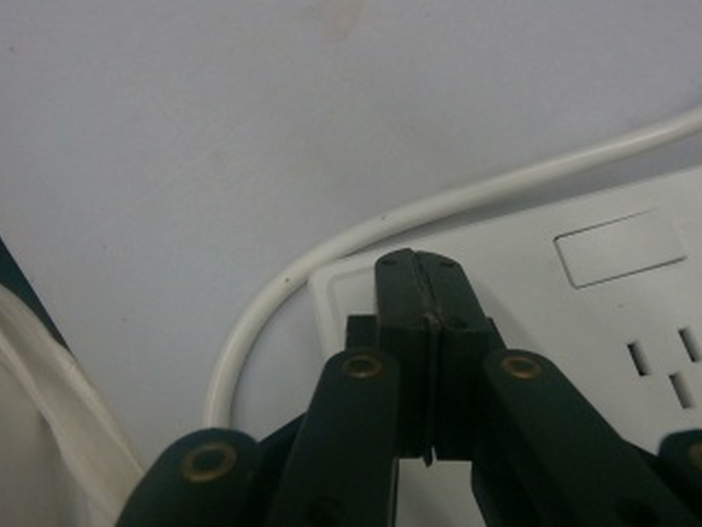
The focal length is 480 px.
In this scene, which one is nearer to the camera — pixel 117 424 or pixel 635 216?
pixel 635 216

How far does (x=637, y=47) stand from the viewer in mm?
161

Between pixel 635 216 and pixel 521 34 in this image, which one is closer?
pixel 635 216

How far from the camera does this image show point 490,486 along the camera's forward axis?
0.225 feet

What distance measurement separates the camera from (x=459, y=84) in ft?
0.536

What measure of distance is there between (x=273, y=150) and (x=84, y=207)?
2.60 inches

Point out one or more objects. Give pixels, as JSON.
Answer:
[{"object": "cable", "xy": [435, 203]}]

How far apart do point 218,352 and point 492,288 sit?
8.3cm

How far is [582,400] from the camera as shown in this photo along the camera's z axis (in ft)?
0.203

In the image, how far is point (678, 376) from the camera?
0.107 metres

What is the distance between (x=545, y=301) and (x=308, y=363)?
0.227ft

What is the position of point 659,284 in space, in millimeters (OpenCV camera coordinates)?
(75, 5, 113)

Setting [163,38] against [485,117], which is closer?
[485,117]

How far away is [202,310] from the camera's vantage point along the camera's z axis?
15.0 cm

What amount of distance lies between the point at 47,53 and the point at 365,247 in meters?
0.144

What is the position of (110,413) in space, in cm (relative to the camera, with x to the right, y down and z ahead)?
(-7.1, 4.5, 14.4)

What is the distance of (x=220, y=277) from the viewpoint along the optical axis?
15.3 centimetres

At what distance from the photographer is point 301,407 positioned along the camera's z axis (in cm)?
13.9
